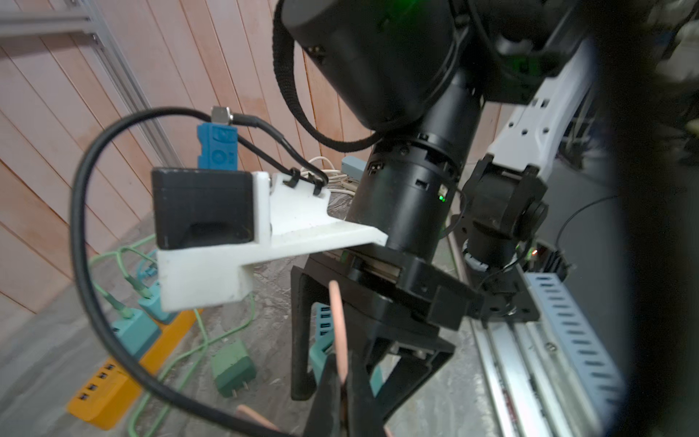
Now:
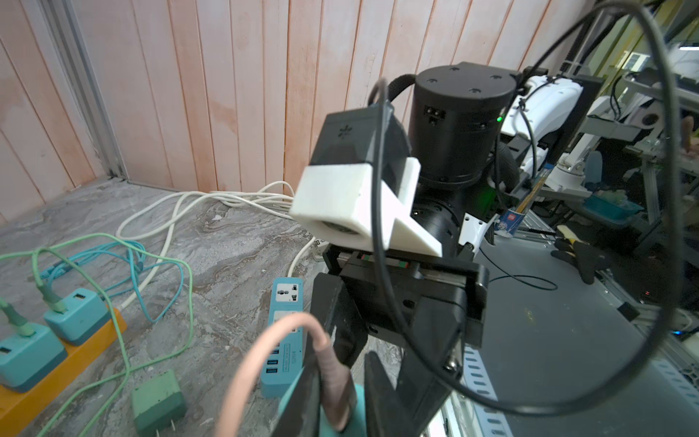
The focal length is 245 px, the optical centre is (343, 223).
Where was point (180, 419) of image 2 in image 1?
[252, 380]
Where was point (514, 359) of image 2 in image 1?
[627, 301]
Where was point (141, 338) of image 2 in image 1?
[215, 315]
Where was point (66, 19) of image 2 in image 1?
[118, 63]
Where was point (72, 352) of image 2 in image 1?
[165, 329]
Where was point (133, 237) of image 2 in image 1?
hidden
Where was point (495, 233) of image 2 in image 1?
[585, 156]
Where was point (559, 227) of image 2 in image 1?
[691, 124]
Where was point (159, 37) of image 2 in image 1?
[185, 51]
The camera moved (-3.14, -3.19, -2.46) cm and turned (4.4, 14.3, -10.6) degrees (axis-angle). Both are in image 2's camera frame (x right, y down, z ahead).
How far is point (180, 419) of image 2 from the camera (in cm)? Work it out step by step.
In image 1: (252, 380)
Lens distortion: small, but non-square pixels can throw off triangulation
Depth ≈ 26.5 cm
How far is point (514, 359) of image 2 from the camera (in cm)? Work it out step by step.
In image 1: (627, 301)
Lens distortion: small, but non-square pixels can throw off triangulation
Depth ≈ 38.8 cm
